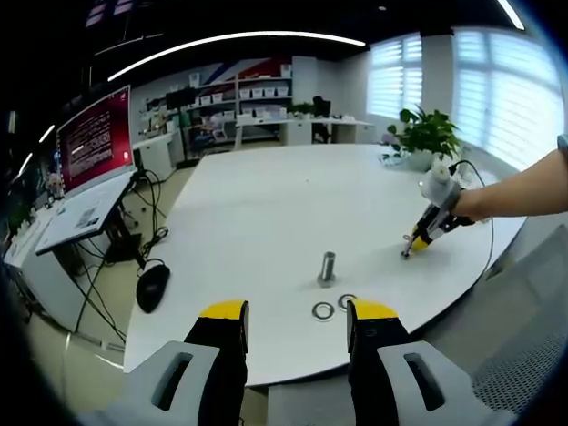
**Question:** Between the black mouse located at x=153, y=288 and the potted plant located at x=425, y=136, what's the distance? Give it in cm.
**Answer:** My estimate is 118.6 cm.

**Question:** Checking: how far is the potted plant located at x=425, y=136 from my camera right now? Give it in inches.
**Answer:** It's roughly 28.5 in from the lens.

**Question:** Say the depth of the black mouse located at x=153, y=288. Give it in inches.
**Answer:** That's 11.3 in.

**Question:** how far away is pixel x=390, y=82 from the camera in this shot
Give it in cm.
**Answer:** 272.7 cm from the camera.

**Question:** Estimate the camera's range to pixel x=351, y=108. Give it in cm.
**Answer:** Somewhere near 442.1 cm.

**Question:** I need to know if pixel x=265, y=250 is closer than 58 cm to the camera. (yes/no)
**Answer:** yes

